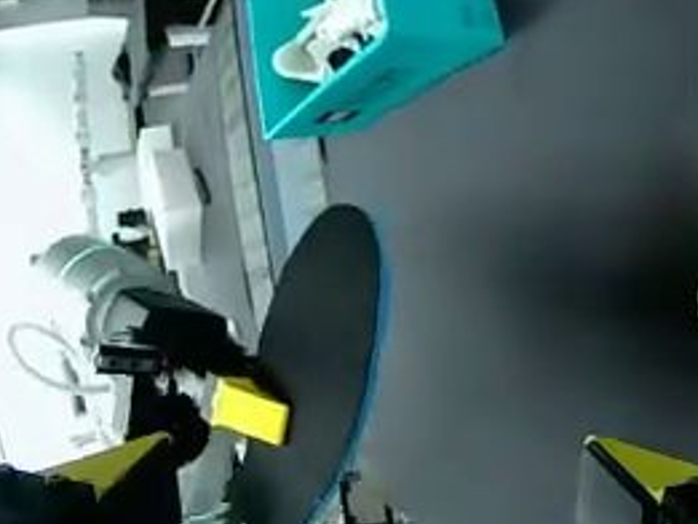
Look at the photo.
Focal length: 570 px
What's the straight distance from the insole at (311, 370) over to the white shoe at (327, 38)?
Best guess: 49.6 centimeters.

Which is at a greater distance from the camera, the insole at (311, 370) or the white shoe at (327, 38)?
The white shoe lies farther out.

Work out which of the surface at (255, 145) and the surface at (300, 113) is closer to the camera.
That's the surface at (300, 113).

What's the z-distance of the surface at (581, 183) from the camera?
Approximately 46.3 centimeters.

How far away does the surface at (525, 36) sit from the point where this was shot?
Roughly 48.7 centimeters.

